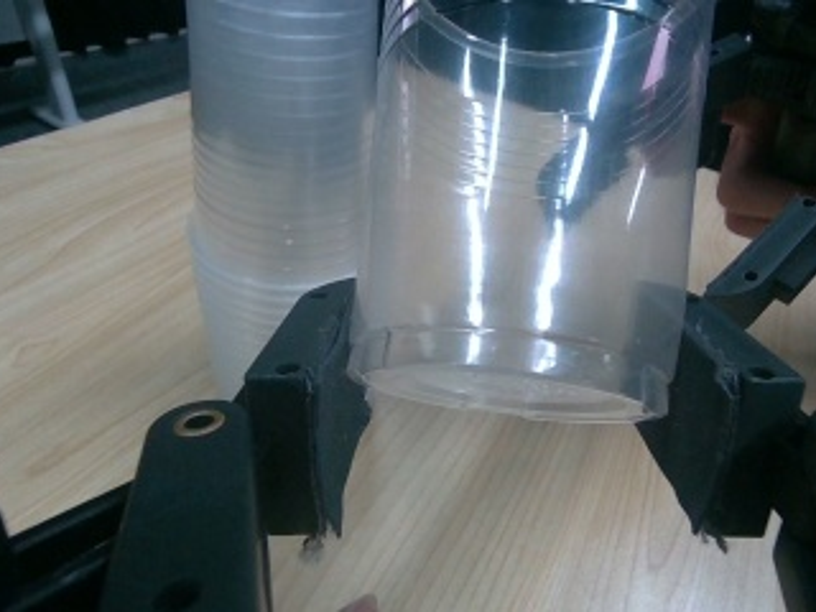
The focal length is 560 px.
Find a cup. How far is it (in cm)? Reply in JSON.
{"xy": [524, 269], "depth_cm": 7.6}
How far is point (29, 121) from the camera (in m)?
1.570
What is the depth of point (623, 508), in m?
0.237
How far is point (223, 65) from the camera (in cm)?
14.5
